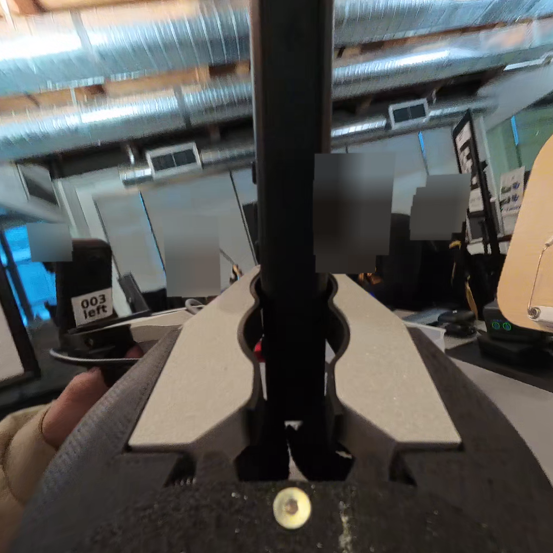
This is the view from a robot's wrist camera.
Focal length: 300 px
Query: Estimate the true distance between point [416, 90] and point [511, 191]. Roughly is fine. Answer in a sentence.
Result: Point [511, 191] lies at a distance from point [416, 90] of about 3.0m.
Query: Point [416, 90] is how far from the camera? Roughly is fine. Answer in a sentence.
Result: The camera sees point [416, 90] at a depth of 5.1m.
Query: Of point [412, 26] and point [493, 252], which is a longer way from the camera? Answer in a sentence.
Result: Looking at point [412, 26] and point [493, 252], the one further back is point [412, 26].
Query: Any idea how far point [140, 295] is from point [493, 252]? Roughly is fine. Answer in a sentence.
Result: The Euclidean distance from point [140, 295] to point [493, 252] measures 1.8m.
